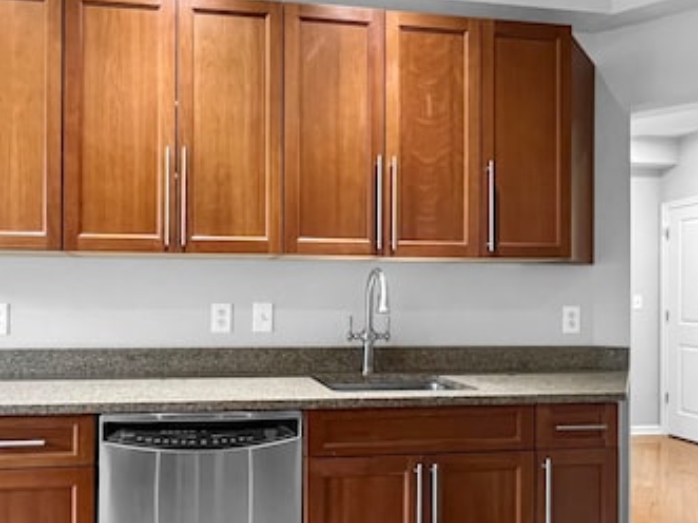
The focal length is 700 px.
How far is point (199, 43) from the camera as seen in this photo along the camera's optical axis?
2.51m

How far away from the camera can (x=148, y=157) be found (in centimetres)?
244

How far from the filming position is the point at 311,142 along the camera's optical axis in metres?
2.62

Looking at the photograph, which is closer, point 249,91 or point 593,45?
point 249,91

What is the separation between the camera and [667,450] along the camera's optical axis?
5849 millimetres

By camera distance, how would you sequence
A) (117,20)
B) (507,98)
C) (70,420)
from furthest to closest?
(507,98), (117,20), (70,420)

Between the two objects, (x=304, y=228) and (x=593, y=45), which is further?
(x=593, y=45)

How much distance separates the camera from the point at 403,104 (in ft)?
8.98

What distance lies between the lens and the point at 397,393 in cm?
259

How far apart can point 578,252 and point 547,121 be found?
0.55m

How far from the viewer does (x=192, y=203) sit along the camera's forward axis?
8.16 ft

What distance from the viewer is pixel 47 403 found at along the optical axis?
202cm

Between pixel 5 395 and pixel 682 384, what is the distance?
564cm

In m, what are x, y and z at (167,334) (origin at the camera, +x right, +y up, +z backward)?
(-0.73, -0.29, -2.75)

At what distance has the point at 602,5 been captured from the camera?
313cm

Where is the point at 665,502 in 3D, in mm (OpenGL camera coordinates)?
(1878, -1459, -4432)

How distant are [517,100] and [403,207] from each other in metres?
0.64

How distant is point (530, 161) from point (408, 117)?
541 mm

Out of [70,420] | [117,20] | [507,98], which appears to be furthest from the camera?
[507,98]

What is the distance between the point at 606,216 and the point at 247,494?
211cm

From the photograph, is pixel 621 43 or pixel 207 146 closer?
pixel 207 146

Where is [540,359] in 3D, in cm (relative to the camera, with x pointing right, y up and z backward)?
(83, -44, -320)

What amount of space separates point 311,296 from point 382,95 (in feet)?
2.79
